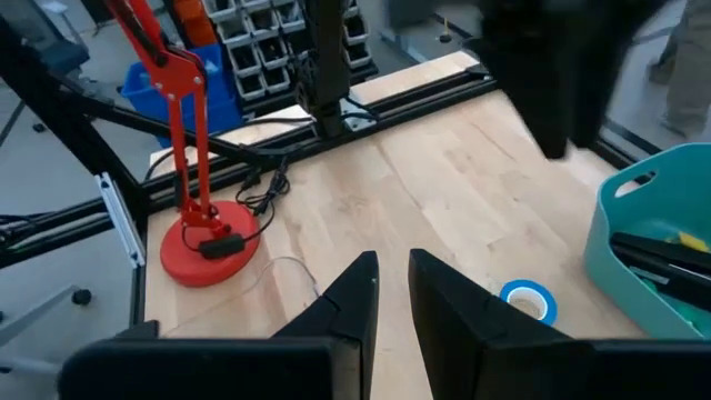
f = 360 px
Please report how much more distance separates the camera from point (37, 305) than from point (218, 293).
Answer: Around 1.00m.
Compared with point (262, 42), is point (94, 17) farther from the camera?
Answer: Yes.
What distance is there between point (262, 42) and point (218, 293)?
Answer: Around 1.93m.
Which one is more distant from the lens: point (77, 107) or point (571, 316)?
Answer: Point (77, 107).
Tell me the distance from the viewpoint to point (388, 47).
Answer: Around 2.75m.
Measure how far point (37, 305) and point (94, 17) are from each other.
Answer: Around 3.72m.
